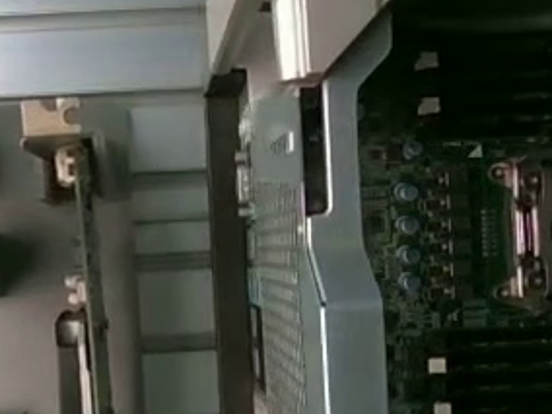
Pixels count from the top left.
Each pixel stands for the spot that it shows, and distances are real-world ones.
line length the spot at pixel x=241, y=34 to the spot at pixel x=354, y=401 ... 13 cm.
distance camera to the spot at pixel x=251, y=214 ... 33 cm.
shallower of the spot at pixel x=420, y=360 and the spot at pixel x=241, y=34 ... The spot at pixel x=241, y=34.
